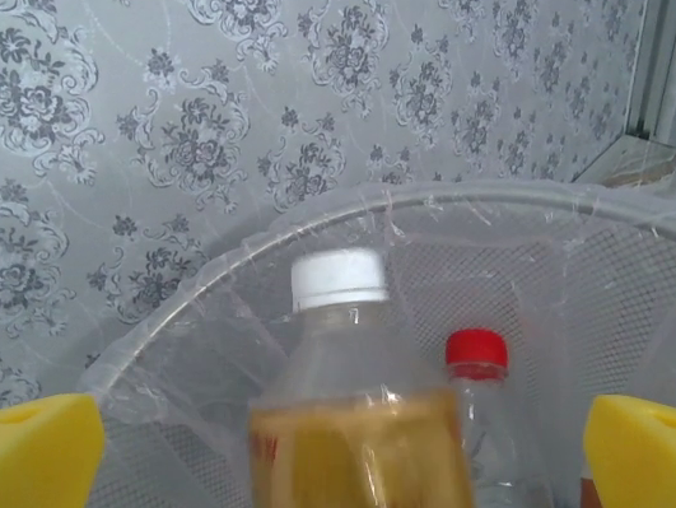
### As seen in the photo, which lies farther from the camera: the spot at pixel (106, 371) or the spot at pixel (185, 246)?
The spot at pixel (185, 246).

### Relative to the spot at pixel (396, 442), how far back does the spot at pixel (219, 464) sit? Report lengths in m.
Roughly 0.098 metres.

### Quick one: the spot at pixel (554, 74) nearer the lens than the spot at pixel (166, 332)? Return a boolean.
False

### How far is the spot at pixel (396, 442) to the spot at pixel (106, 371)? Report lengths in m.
Roughly 0.117 metres.

